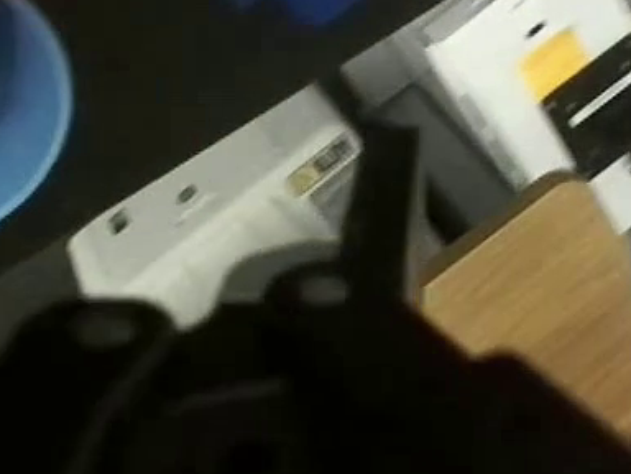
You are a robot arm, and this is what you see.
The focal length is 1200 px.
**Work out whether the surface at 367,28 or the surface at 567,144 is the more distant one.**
the surface at 567,144

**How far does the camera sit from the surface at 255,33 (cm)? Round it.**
52 centimetres

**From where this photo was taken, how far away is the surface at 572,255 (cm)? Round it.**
97 centimetres

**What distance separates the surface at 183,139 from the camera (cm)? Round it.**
54 centimetres

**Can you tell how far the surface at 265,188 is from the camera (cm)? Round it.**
126 centimetres

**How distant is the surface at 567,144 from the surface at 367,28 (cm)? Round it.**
76 centimetres

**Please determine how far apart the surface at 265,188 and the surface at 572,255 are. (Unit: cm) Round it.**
39 centimetres

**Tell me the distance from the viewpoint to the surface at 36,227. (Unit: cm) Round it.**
54 centimetres

